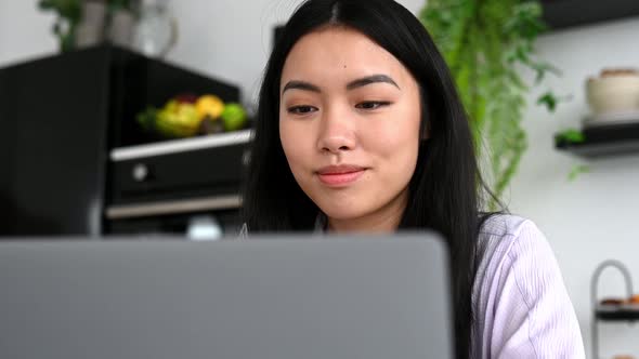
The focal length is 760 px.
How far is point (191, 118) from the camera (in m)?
2.633
